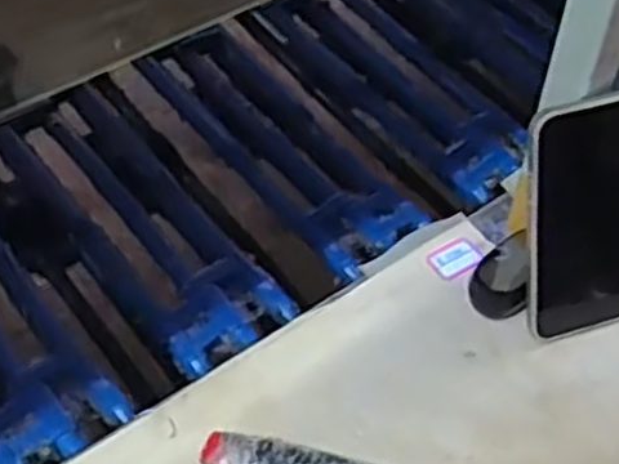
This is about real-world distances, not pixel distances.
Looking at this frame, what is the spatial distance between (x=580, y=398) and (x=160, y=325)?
1.021 feet

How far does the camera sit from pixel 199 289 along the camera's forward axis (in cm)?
72.9

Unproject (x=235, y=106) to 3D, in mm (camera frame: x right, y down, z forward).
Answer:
(-63, -109, 851)

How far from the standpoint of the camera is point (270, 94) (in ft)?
2.834

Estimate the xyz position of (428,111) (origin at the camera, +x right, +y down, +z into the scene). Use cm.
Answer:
(11.2, -11.1, 88.6)

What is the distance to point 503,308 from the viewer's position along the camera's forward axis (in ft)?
2.061

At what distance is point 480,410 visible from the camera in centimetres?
59.4

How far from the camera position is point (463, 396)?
1.971ft

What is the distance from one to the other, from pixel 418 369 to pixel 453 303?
0.055 metres

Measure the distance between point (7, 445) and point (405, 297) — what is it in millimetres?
281

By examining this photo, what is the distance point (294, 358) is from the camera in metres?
0.616

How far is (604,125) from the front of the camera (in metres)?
0.558

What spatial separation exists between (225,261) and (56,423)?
0.172 meters

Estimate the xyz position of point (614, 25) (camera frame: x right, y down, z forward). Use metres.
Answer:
(0.169, -0.114, 0.519)

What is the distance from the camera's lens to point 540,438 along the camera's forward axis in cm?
58.0

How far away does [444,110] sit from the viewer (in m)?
0.884
